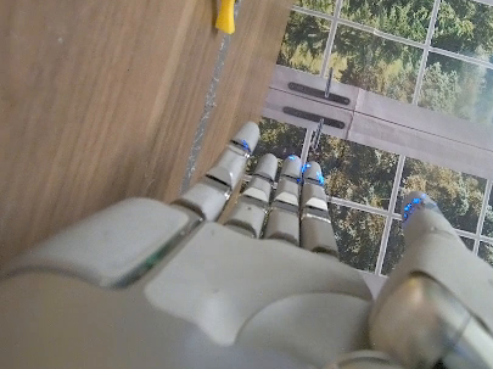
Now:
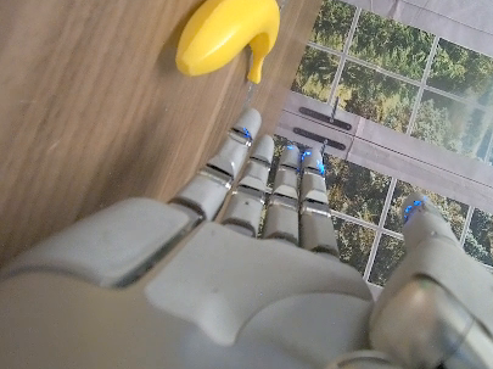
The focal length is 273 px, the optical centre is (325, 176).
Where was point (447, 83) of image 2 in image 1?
[454, 42]
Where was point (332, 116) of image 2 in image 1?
[327, 90]
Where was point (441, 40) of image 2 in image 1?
out of view
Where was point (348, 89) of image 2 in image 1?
[343, 58]
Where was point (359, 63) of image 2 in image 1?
[353, 27]
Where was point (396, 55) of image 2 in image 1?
[394, 14]
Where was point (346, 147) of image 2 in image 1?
[345, 125]
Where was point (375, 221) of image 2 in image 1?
[384, 205]
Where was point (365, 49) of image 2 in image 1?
[359, 9]
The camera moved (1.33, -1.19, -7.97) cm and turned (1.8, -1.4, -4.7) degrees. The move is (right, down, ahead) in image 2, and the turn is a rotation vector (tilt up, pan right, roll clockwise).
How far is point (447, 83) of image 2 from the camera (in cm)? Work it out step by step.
Same point in image 1: (454, 42)
Lens distortion: small, but non-square pixels can throw off triangulation
Estimated depth ≈ 65.6 cm
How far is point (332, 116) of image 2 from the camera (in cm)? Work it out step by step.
Same point in image 1: (327, 90)
Lens distortion: small, but non-square pixels can throw off triangulation
Estimated depth ≈ 63.7 cm
